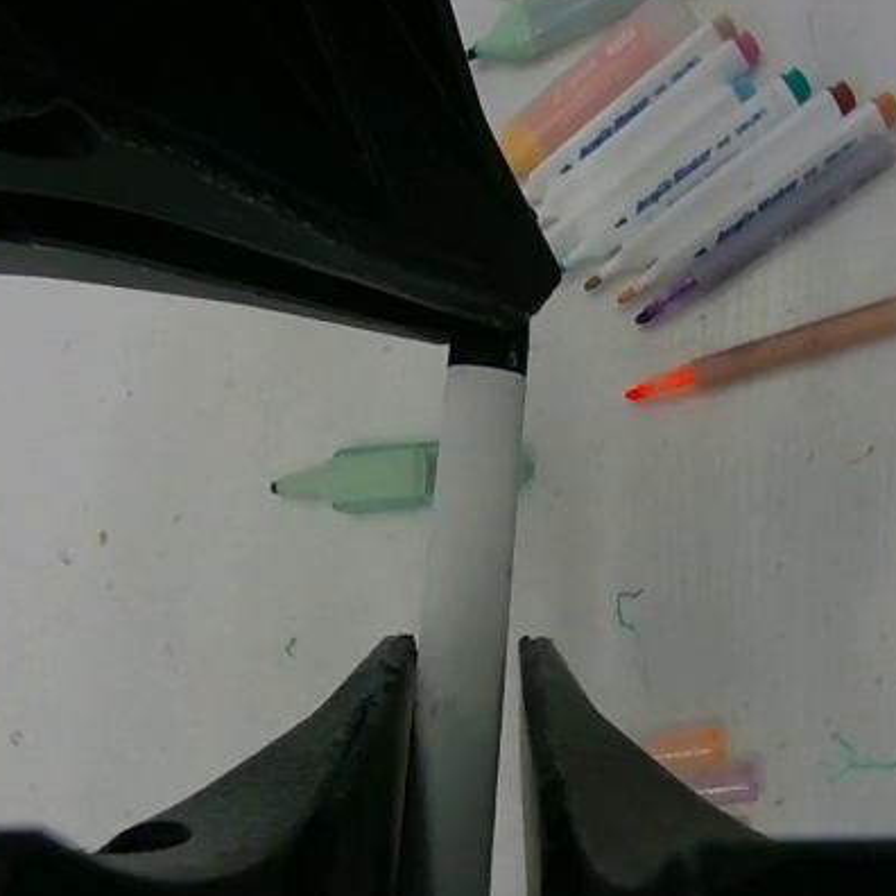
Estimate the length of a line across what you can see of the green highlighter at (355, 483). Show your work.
True size ≈ 2.8 cm
Endpoints: (355, 446), (355, 514)
Apparent size = 514 - 446 = 68 px
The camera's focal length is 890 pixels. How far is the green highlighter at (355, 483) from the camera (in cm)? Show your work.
Depth = focal length · true size / apparent size = 890 · 2.8 / 68 = 36.6 cm
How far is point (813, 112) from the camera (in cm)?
30.0
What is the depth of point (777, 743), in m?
0.285
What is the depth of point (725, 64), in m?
0.316
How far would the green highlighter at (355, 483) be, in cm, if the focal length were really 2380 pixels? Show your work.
Depth = focal length · true size / apparent size = 2380 · 2.8 / 68 = 98.0 cm
